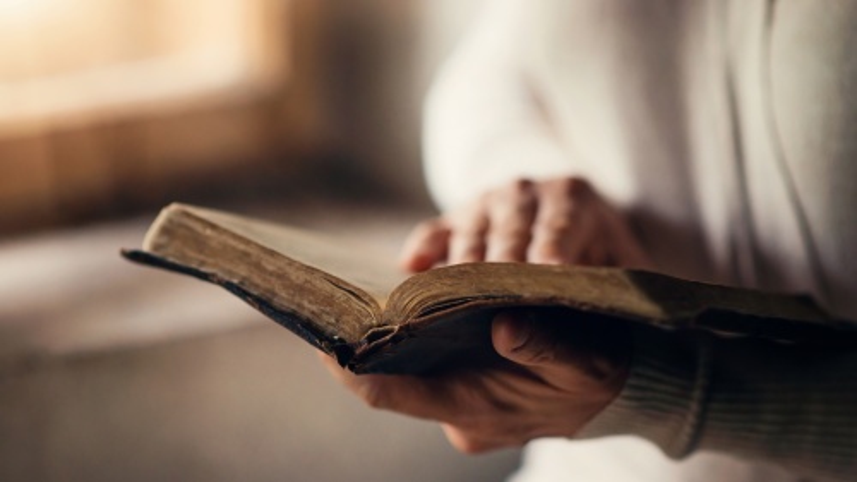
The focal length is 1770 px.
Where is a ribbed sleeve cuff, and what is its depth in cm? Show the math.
Pixel: (660, 393)
Endpoints: (635, 434), (695, 340)
Size in pixels = sqrt((695 - 635)^2 + (434 - 340)^2) = 112 px
Real size: about 5.5 cm
Distance = focal length * real size / size in pixels = 1770 * 5.5 / 112 = 86.9 cm
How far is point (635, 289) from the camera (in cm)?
74.0
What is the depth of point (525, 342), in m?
0.771
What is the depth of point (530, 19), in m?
1.077
